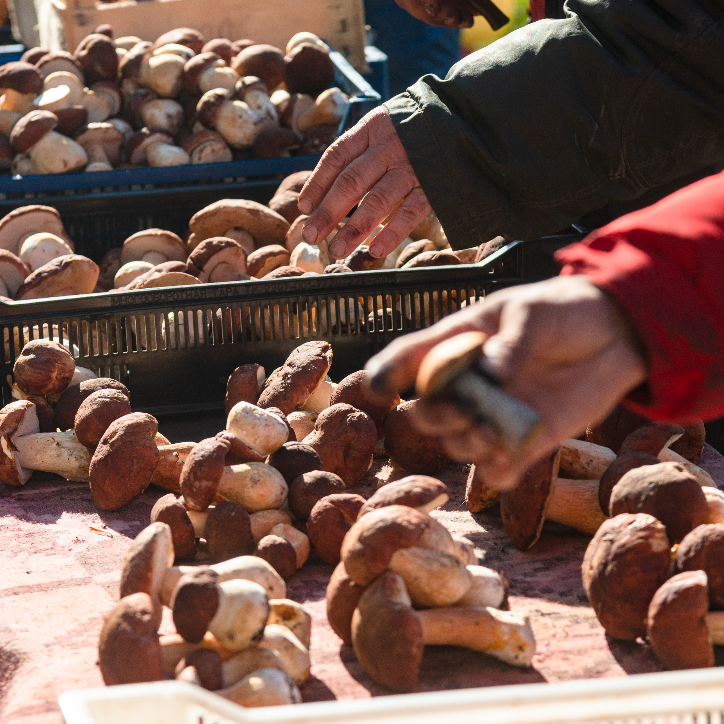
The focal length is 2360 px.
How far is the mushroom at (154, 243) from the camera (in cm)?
215.9
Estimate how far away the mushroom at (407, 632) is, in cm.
158.1
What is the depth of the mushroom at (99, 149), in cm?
244.6
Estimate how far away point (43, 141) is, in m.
2.382
